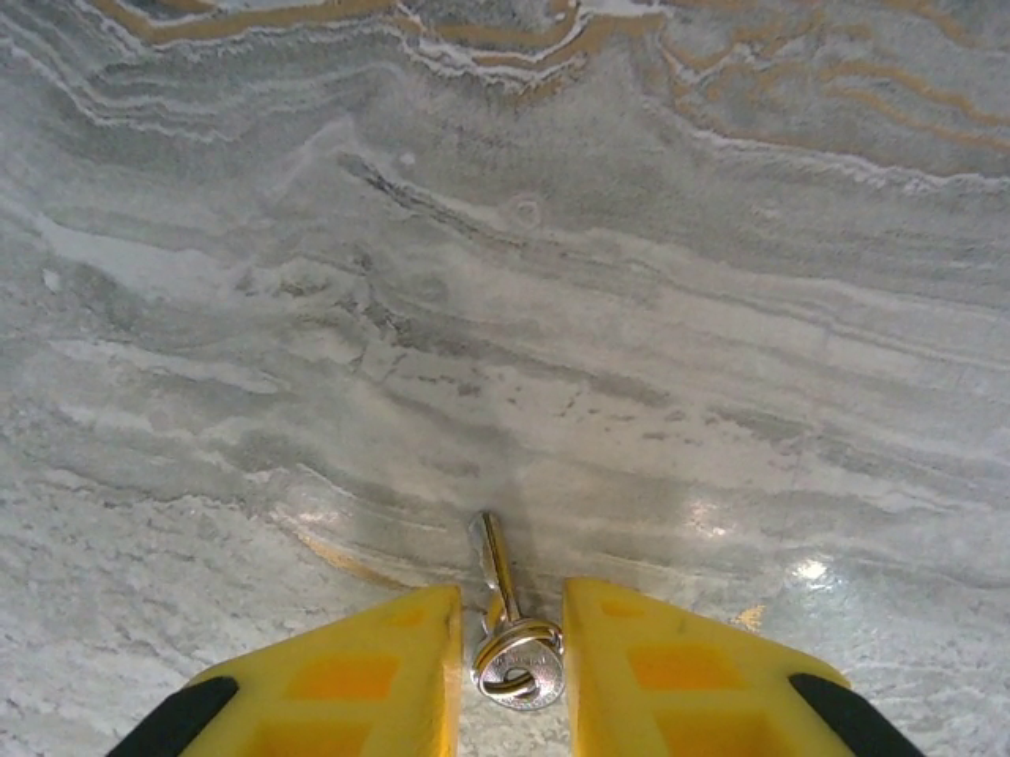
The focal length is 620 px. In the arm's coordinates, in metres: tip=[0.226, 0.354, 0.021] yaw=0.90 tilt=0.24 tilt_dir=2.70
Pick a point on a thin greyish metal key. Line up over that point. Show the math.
Thin greyish metal key: at (516, 671)
Where the gripper would land: (515, 607)
Error right in the picture ≈ 0.001 m
Error up in the picture ≈ -0.011 m
Picture right, in the arm's axes = (cos(yaw), sin(yaw)) = (cos(0.90), sin(0.90)) = (0.622, 0.783)
Picture up, in the arm's axes = (-sin(yaw), cos(yaw)) = (-0.783, 0.622)
Move = error right · picture right + error up · picture up = 0.001 · (0.622, 0.783) + (-0.011) · (-0.783, 0.622) = (0.009, -0.006) m
Goal = tip + move = (0.226, 0.354) + (0.009, -0.006) = (0.235, 0.348) m
Distance to move = √(0.009² + (-0.006)²) = 0.011 m
Lined up before the move (within 0.02 m)? 0.011 < 0.02, so yes
